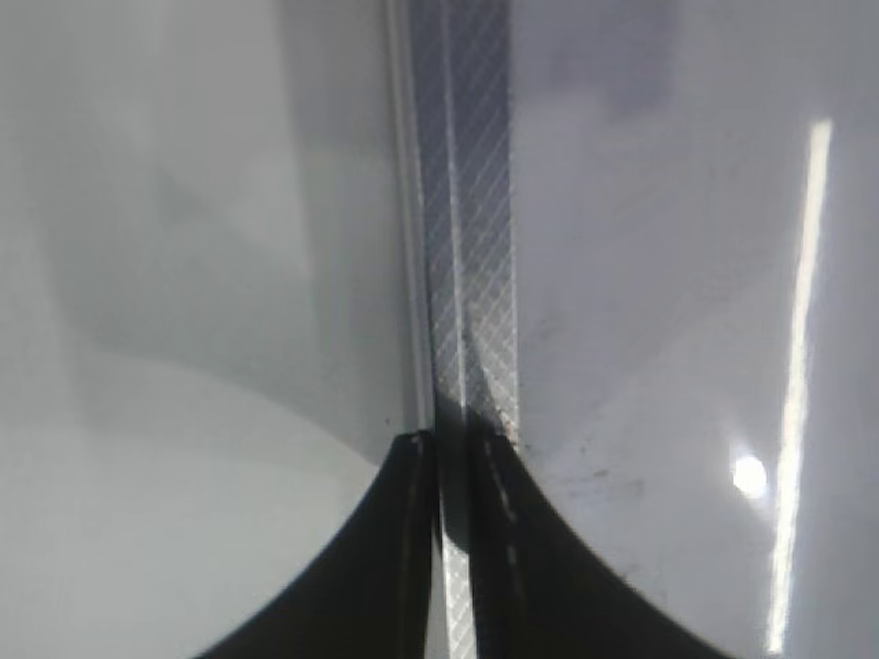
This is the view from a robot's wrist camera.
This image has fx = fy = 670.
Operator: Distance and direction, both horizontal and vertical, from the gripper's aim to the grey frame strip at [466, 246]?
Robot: Right: 0.002 m; up: 0.045 m
